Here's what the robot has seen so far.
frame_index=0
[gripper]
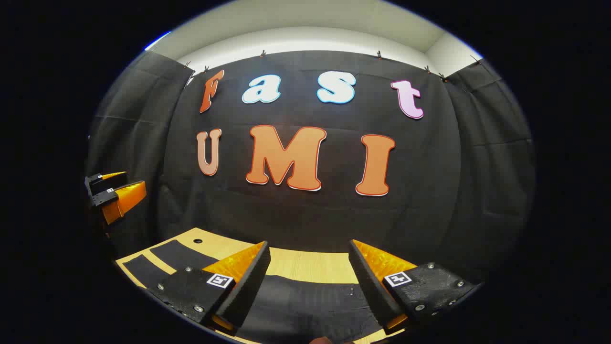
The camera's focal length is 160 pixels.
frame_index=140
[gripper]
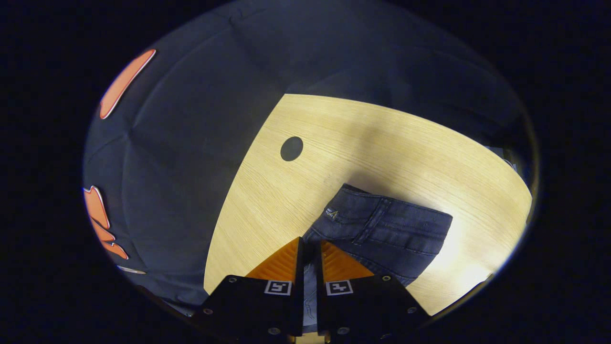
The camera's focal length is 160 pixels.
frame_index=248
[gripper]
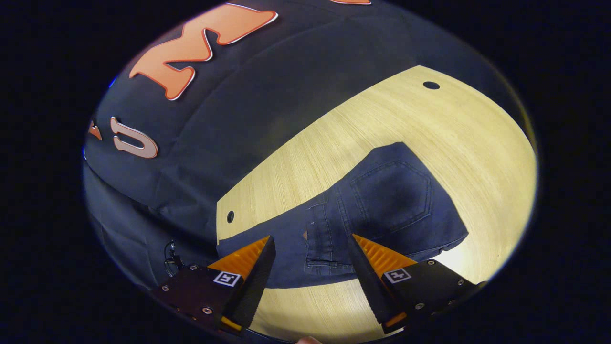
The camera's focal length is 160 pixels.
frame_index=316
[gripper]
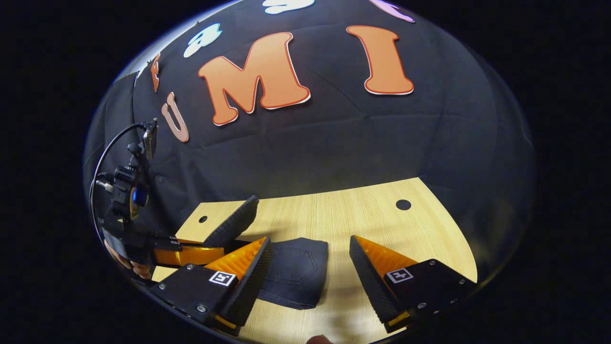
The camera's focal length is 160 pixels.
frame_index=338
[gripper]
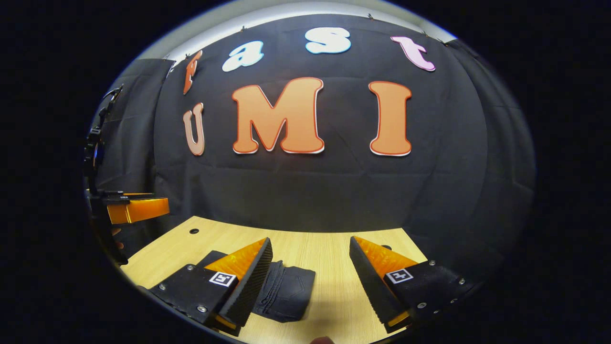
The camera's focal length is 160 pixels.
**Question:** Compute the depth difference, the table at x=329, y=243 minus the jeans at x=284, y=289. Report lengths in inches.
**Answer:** 9.7

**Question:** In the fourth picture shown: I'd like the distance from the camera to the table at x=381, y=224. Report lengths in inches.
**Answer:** 15.0

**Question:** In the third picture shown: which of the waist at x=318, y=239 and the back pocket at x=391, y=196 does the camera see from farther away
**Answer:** waist

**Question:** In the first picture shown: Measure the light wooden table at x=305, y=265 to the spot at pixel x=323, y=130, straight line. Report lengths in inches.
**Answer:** 26.8

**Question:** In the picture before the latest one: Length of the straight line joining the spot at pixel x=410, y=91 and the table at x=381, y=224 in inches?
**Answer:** 18.3

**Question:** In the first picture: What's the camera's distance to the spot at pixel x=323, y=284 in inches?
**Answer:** 16.9

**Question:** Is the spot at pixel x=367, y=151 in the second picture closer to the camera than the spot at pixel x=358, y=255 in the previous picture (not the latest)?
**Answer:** nope

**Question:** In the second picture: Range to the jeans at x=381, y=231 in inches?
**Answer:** 6.0

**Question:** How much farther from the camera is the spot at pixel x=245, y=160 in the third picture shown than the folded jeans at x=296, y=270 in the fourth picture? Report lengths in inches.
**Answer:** 8.8

